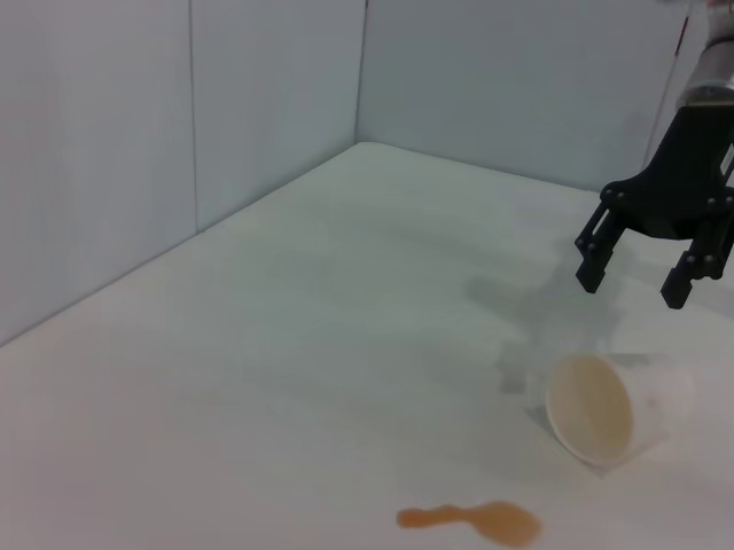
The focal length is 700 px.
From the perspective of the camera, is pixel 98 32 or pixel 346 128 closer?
pixel 98 32

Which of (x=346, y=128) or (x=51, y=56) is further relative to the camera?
(x=346, y=128)

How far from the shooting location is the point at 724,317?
25.99 inches

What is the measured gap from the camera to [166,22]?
1.871 feet

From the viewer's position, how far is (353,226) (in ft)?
2.47

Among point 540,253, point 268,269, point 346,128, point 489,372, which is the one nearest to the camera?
point 489,372

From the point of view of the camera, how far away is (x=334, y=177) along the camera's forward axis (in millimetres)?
873

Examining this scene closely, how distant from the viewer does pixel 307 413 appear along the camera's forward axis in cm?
48.0

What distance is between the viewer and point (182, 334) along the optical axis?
1.791 feet

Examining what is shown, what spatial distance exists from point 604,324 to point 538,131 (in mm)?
363

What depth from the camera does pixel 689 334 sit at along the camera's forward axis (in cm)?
62.8

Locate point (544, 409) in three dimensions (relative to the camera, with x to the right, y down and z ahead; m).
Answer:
(0.134, 0.096, 0.511)

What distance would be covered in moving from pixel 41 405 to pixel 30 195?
14.6cm

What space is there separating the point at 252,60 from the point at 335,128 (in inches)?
9.45

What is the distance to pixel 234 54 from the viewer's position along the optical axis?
0.67m

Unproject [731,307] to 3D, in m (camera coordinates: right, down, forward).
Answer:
(0.358, 0.029, 0.680)

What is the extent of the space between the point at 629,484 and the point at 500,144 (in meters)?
0.57

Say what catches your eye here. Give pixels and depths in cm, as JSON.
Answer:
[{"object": "stain", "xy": [473, 521], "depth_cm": 41.3}, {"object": "cup", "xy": [596, 408], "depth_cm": 46.5}]
